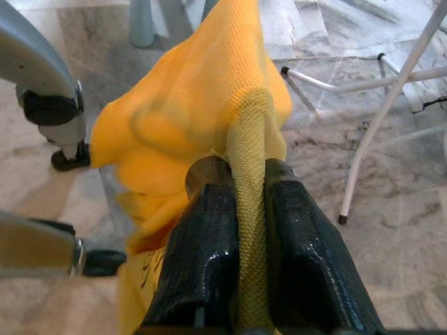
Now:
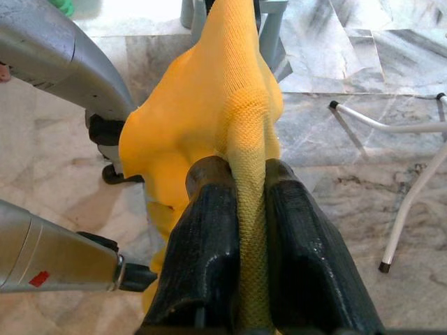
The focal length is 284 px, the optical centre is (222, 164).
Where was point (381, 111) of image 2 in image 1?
[330, 73]
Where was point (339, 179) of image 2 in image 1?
[296, 143]
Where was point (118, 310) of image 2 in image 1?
[88, 298]
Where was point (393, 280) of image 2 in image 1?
[351, 230]
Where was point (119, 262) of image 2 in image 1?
[80, 246]
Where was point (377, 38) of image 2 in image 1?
[321, 2]
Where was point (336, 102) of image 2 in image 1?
[287, 68]
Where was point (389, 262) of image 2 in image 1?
[346, 214]
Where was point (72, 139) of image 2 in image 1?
[10, 128]
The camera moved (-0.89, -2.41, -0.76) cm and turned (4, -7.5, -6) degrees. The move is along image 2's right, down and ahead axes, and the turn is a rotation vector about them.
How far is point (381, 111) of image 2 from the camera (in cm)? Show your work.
Match in image 1: (330, 73)
Lens distortion: small
Corrected for the turn = (330, 73) rotated by (-4, 7.5, 6) degrees = (381, 104)
Shift in y = 104 − 111 = -7 px, too small to triangulate
Depth by eye ≈ 107.7 cm
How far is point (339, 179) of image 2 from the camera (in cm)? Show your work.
Match in image 1: (296, 143)
Lens distortion: small
Corrected for the turn = (296, 143) rotated by (-4, 7.5, 6) degrees = (338, 173)
Shift in y = 173 − 179 = -6 px, too small to triangulate
Depth by eye ≈ 95.1 cm
